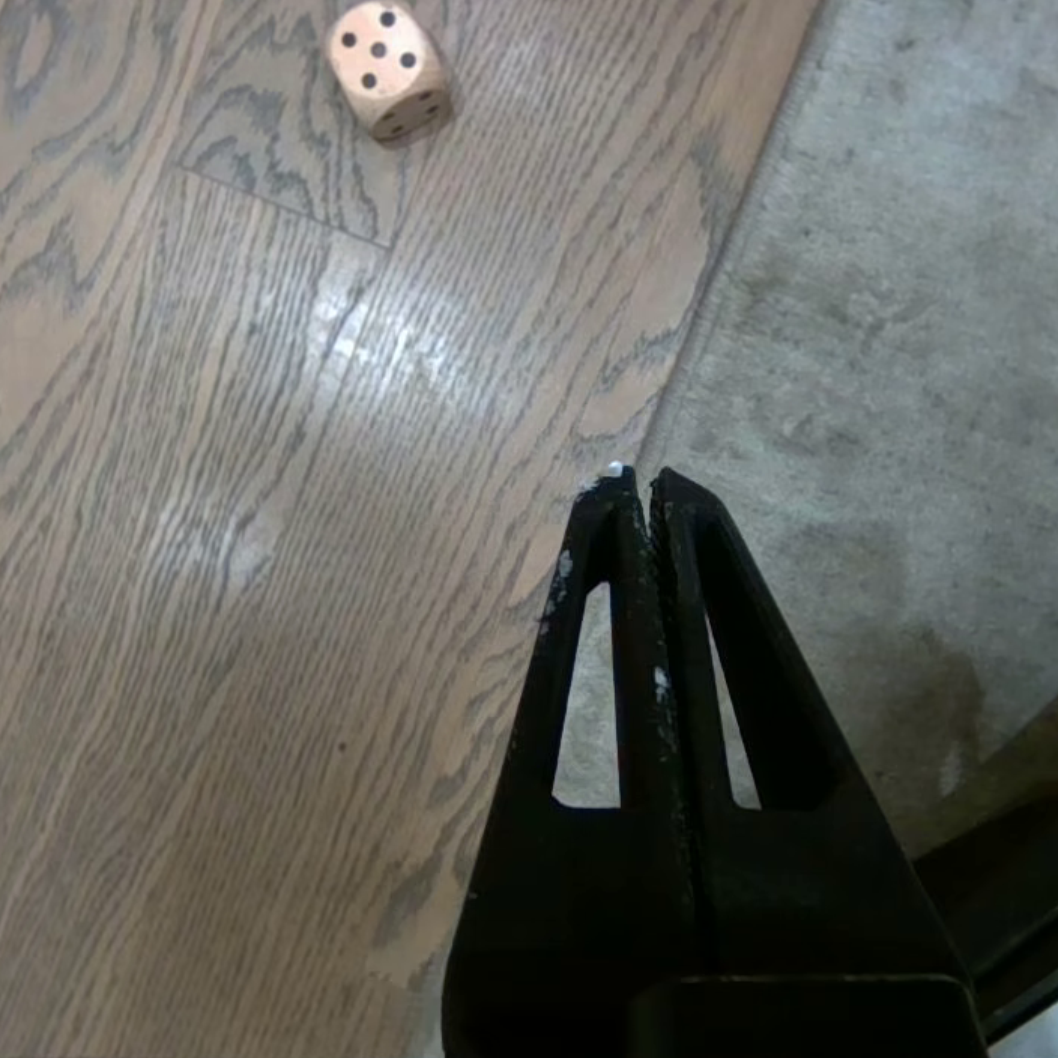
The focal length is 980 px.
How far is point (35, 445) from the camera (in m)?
0.541
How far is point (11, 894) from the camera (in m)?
0.573
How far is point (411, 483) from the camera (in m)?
0.541
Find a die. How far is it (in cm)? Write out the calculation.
Position in the image: (389, 69)
Endpoints: (341, 89), (433, 45)
Size in pixels = sqrt((433 - 341)^2 + (89 - 45)^2) = 102 px
Real size ≈ 4.9 cm
Distance = focal length * real size / size in pixels = 980 * 4.9 / 102 = 47.1 cm
